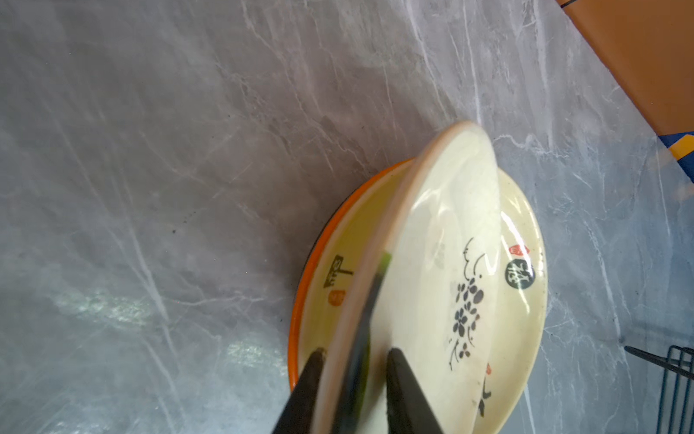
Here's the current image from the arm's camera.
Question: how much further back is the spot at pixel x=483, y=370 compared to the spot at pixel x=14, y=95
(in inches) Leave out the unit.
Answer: 2.5

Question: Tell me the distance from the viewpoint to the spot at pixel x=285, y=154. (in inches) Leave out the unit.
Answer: 5.6

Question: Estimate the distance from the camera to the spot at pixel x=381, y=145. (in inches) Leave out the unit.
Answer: 6.4

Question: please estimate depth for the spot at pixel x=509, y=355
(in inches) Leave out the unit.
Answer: 7.2

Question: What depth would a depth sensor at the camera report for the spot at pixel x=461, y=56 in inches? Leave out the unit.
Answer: 7.1

